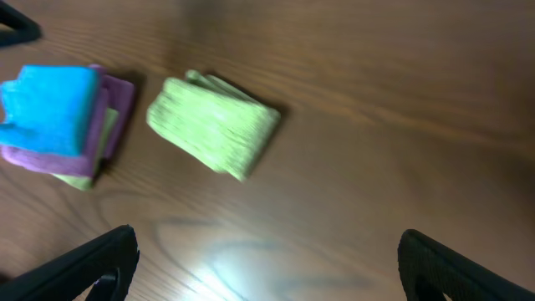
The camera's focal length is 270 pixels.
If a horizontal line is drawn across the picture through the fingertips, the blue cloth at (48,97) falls above it.
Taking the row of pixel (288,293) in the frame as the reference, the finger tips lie above it.
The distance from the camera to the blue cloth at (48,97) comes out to 38.8 cm.
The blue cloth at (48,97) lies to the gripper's left.
